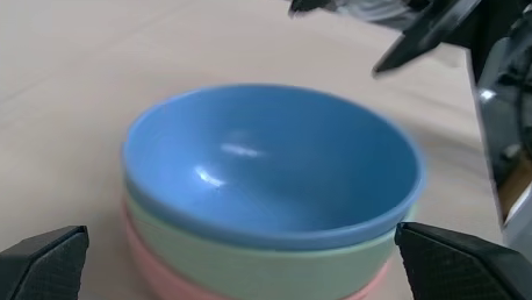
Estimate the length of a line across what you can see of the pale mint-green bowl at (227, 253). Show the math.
Physical size ~ 9.6 cm
Opposite edges: (145, 242), (376, 275)
Apparent size = sqrt((376 - 145)**2 + (275 - 242)**2) = 233 px
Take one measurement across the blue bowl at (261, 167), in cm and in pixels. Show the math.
Physical size ~ 13.0 cm
Opposite edges: (124, 167), (423, 167)
Apparent size = 423 - 124 = 299 px
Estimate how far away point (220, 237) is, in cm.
16.7
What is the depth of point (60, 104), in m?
0.375
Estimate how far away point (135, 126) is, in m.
0.217
